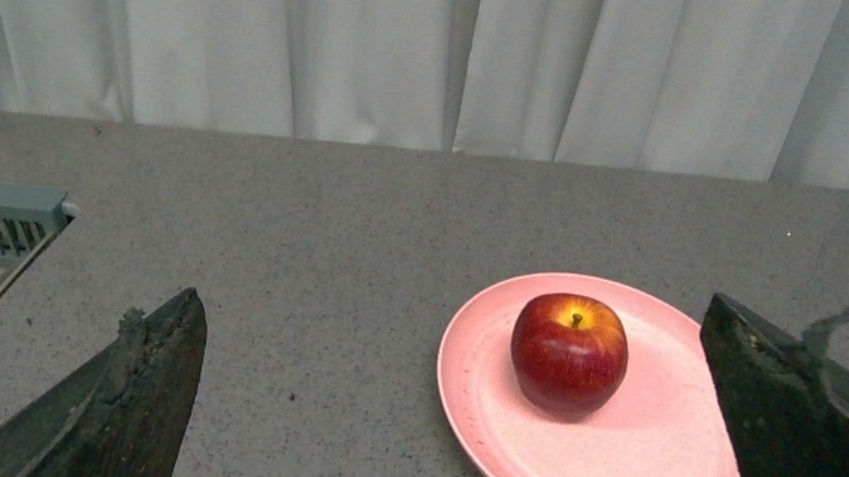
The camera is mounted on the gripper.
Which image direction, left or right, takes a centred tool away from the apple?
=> Left.
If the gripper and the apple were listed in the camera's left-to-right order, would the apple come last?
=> Yes.
